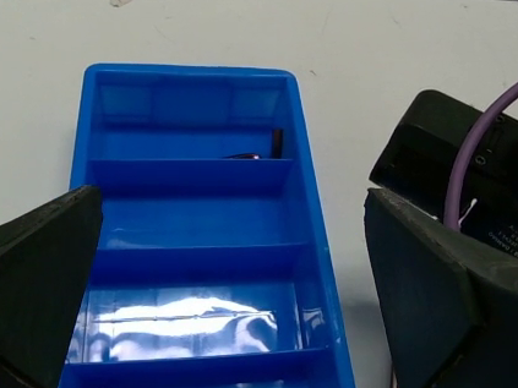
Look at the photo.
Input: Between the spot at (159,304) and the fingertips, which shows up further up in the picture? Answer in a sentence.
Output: In the picture, the fingertips appear further up.
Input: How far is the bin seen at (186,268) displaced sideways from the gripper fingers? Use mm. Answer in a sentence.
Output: The off-center distance of the bin seen at (186,268) from the gripper centerline is 47 millimetres to the left.
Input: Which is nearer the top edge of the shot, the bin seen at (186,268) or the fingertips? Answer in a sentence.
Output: The fingertips are closer to the top edge than the bin seen at (186,268).
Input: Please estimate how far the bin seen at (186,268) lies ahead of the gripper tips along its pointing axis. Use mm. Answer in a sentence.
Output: Projected onto the approach axis, the distance from the fingertips to the bin seen at (186,268) comes to 95 millimetres.
